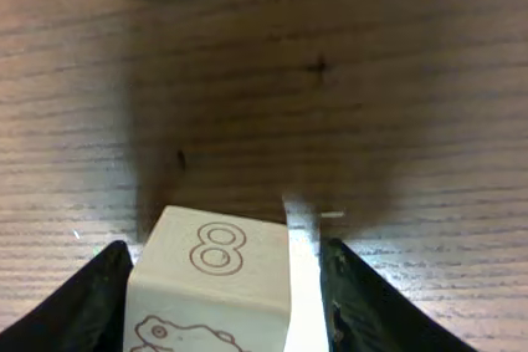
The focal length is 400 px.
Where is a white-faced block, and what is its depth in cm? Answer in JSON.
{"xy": [206, 295], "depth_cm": 6.8}
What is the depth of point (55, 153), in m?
0.100
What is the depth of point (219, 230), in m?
0.083
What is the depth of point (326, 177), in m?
0.092
